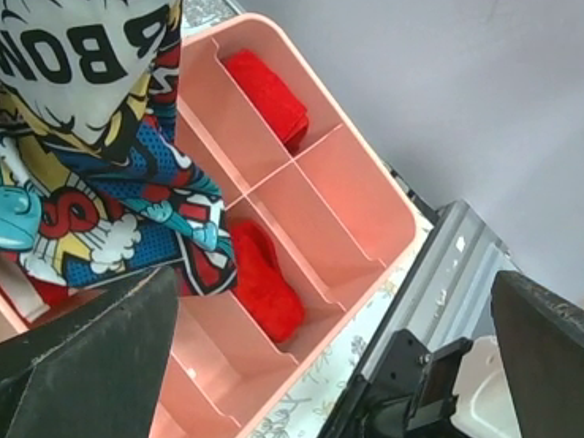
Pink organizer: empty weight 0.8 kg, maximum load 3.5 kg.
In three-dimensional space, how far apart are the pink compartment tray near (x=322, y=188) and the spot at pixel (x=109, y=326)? about 42.3 cm
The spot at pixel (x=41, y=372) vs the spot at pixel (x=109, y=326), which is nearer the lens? the spot at pixel (x=41, y=372)
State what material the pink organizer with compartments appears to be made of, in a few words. Plastic
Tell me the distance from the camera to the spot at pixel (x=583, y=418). about 9.4 cm
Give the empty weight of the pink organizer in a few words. 0.8 kg
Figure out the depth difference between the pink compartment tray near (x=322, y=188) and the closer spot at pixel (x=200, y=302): about 8.9 cm
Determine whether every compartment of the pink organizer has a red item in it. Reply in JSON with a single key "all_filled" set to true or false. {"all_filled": false}
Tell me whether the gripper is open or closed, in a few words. Open
